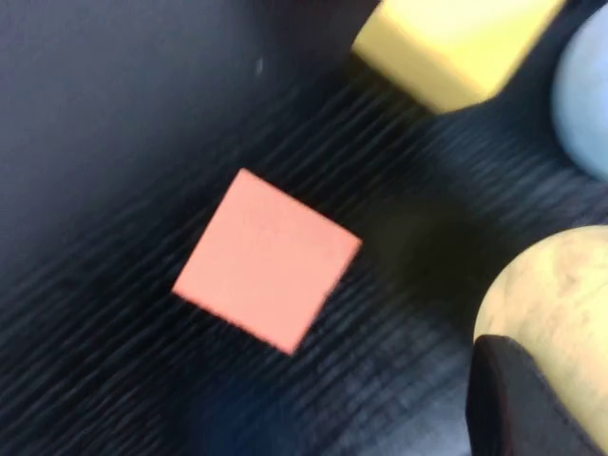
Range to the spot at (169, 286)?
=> 197 millimetres
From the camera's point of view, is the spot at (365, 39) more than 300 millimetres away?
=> no
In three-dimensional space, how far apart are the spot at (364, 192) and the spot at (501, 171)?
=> 50 millimetres
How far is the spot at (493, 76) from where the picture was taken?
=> 150 millimetres
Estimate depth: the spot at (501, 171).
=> 207 millimetres
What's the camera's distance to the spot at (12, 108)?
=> 189 millimetres
